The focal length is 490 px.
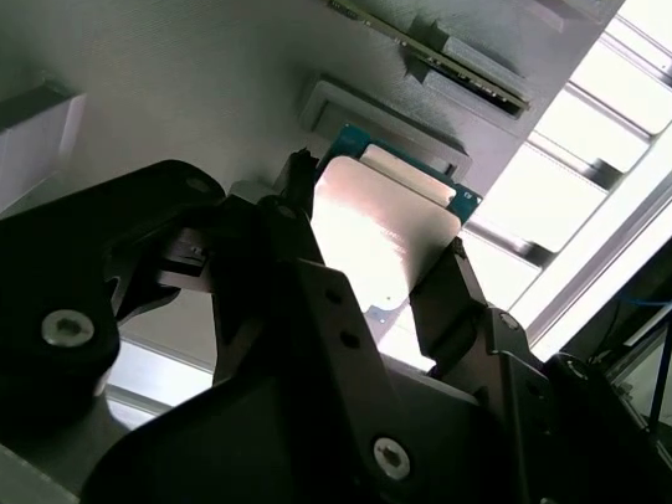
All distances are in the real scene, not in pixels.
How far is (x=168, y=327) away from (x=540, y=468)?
0.566 feet

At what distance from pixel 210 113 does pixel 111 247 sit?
0.311 feet

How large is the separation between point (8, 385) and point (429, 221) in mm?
120

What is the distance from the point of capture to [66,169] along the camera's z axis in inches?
6.94

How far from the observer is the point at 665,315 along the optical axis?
0.97 m

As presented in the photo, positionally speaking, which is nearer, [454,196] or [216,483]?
[216,483]

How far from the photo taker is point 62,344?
0.213ft

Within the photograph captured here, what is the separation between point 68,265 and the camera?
7.7 cm

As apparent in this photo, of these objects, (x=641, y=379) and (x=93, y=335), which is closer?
(x=93, y=335)

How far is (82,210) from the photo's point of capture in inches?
3.57

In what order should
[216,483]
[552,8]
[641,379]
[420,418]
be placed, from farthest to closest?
[641,379] → [552,8] → [420,418] → [216,483]

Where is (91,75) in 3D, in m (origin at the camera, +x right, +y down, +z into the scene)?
(-0.081, -0.059, 0.160)

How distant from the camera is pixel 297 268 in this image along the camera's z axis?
0.311ft

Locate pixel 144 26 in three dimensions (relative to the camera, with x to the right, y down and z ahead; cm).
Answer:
(-6.0, -7.1, 15.4)

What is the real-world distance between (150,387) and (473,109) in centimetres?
18.9

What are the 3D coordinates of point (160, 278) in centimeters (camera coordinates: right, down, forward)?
(-4.0, 0.6, 11.2)

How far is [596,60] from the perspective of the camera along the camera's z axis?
16.7 centimetres

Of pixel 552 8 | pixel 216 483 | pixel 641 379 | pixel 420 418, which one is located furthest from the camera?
pixel 641 379

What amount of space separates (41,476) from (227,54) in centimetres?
13.6

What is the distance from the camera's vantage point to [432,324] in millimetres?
145

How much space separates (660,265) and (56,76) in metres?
1.33

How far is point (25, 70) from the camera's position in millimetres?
159
